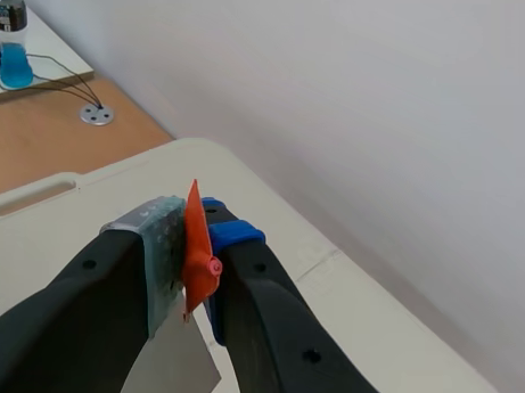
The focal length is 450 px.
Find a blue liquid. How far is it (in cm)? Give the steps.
Location: (15, 72)
Opposite edges: (15, 43), (15, 87)
Apparent span = 87 - 43 = 44 px
Real span: about 9.2 cm
Distance = focal length * real span / apparent span = 450 * 9.2 / 44 = 94.1 cm
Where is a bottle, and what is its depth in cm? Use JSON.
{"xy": [8, 9], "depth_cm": 85.5}
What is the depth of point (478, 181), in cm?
54.1
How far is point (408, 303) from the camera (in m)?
0.695
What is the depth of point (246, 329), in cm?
8.4
